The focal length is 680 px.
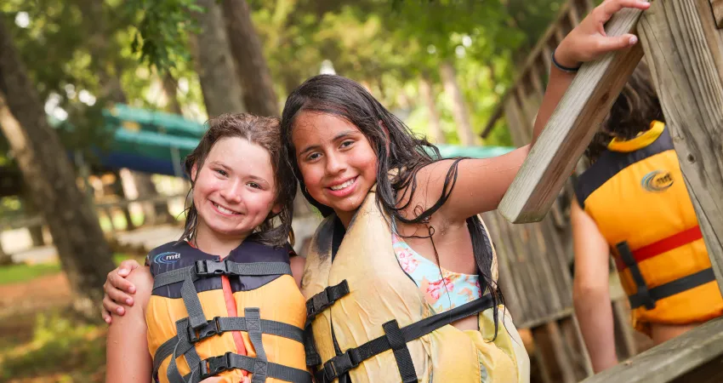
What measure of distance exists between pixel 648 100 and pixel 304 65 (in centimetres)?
1765

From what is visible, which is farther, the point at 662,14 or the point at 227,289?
the point at 227,289

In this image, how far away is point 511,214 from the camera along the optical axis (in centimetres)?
169

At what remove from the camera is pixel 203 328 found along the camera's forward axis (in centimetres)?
240

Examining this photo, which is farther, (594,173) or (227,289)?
(594,173)

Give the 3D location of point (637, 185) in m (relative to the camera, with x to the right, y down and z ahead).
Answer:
(1.15, -0.03, 2.85)

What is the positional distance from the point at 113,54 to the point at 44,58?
2.95 metres

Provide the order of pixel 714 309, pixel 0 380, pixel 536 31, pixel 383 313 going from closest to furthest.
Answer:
pixel 383 313 < pixel 714 309 < pixel 0 380 < pixel 536 31

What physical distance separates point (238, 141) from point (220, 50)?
430 centimetres

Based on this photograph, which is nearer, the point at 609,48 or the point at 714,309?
the point at 609,48

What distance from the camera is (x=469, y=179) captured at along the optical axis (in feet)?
7.06

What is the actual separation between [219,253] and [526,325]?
3.76 meters

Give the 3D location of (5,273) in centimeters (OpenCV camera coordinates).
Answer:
(-1068, 246, 2045)

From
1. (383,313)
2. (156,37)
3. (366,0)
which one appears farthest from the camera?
(366,0)

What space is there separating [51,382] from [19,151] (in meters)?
3.62

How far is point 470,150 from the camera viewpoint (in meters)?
16.0

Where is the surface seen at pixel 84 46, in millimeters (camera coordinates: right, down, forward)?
(-6411, -3358, 15789)

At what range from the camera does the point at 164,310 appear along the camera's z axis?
96.3 inches

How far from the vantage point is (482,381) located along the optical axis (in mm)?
2199

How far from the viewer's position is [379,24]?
61.9 ft

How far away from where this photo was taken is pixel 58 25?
13.4m

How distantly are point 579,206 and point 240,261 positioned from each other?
4.86ft

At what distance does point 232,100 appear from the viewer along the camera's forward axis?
22.0 feet
